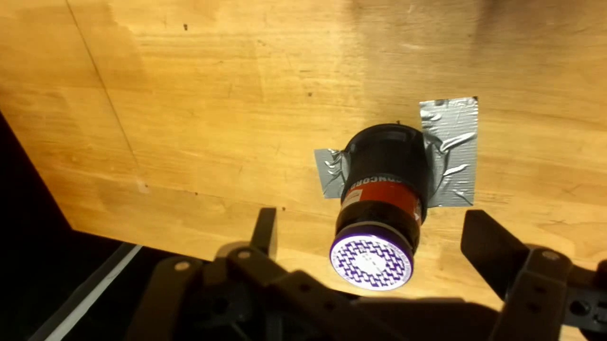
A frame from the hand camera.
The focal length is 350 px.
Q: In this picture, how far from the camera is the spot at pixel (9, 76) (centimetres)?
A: 47.8
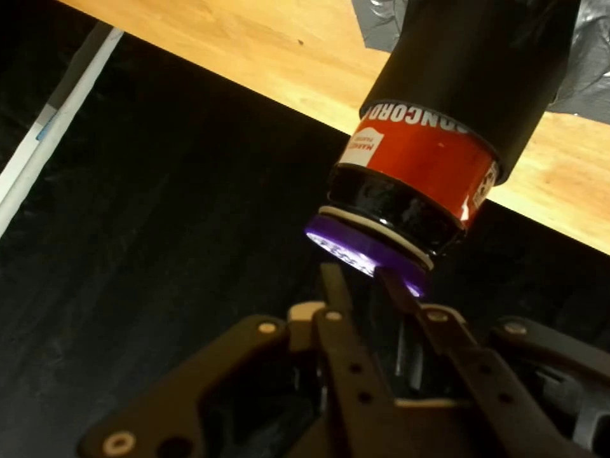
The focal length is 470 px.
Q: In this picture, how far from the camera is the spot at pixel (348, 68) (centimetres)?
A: 36.3
